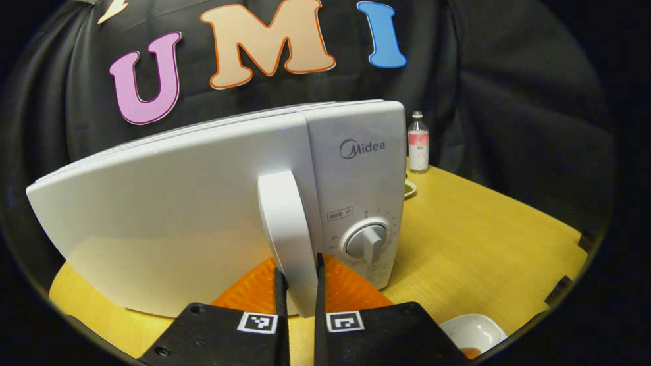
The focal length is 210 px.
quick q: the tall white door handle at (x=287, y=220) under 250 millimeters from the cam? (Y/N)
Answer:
Y.
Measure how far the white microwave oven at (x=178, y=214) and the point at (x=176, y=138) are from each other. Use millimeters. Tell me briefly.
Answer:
Just about 59 millimeters.
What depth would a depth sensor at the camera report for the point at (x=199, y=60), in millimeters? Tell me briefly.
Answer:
About 415 millimeters from the camera.
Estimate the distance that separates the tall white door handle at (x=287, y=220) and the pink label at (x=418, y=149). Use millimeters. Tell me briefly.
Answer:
My estimate is 501 millimeters.
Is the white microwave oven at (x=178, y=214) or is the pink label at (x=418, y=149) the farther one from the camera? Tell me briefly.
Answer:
The farther one is the pink label.
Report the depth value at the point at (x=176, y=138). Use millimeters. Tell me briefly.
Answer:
Roughly 101 millimeters from the viewpoint.
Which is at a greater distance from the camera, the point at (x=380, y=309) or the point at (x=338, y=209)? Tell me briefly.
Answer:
The point at (x=338, y=209) lies farther out.
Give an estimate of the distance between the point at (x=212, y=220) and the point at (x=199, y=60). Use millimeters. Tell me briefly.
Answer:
577 millimeters or so.
